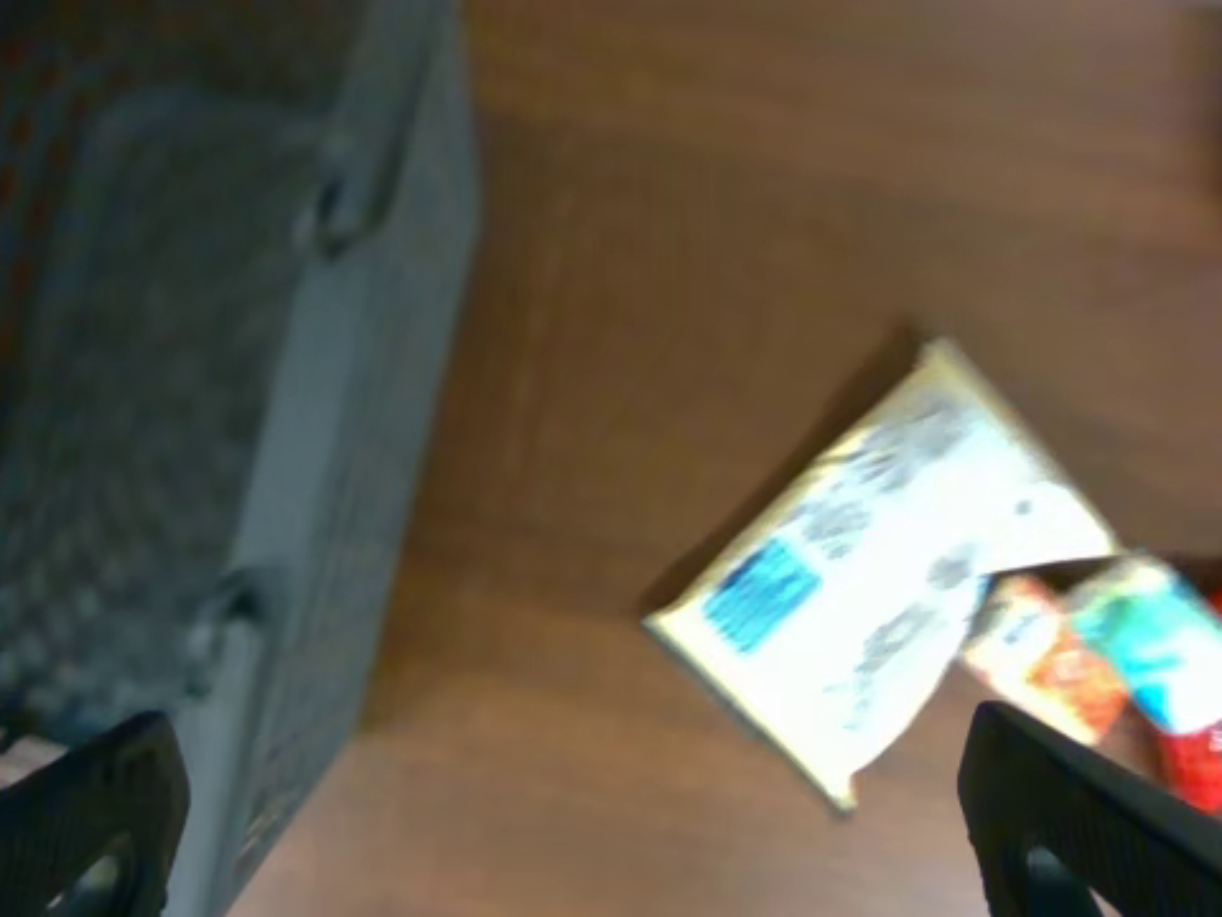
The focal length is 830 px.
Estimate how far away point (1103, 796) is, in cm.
7.1
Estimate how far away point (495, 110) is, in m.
0.48
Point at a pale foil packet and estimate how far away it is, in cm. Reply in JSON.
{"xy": [818, 622], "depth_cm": 42.0}
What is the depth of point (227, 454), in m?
0.44
